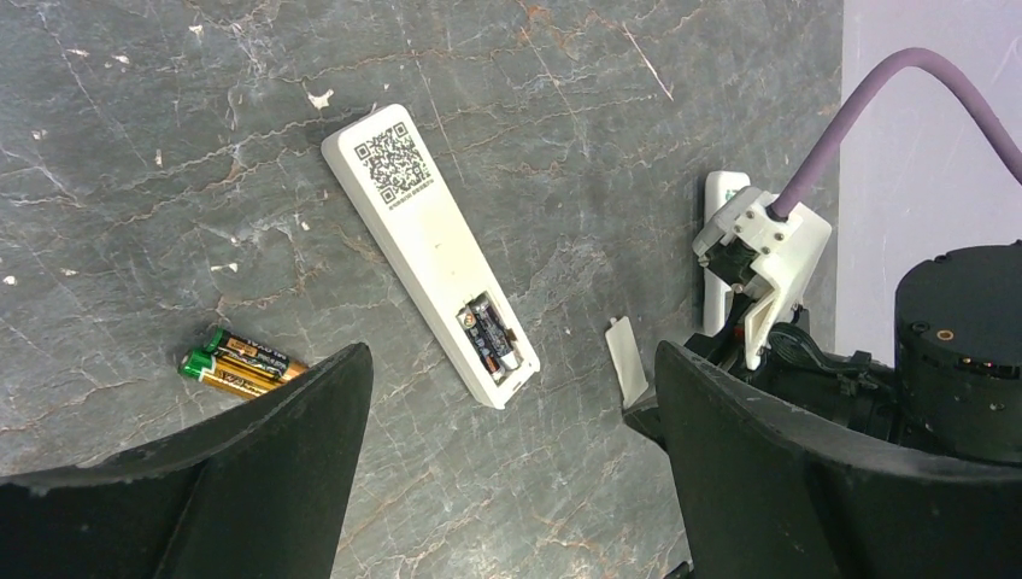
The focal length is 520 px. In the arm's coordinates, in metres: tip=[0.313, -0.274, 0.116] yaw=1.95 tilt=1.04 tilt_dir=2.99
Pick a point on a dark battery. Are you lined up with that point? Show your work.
Dark battery: at (467, 319)
Spot straight below the gripper: (357, 325)
Error right in the image ≈ 0.046 m
Error up in the image ≈ 0.001 m
Image right, in the arm's axes = (cos(yaw), sin(yaw)) = (cos(1.95), sin(1.95)) = (-0.370, 0.929)
Image up, in the arm's axes = (-sin(yaw), cos(yaw)) = (-0.929, -0.370)
Move = error right × image right + error up × image up = 0.046 × (-0.370, 0.929) + 0.001 × (-0.929, -0.370) = (-0.018, 0.042) m
Target = tip + move = (0.313, -0.274) + (-0.018, 0.042) = (0.295, -0.232) m
Length of the move = √((-0.018)² + 0.042²) = 0.046 m
Lined up (within 0.02 m)? 0.046 ≥ 0.02, so no
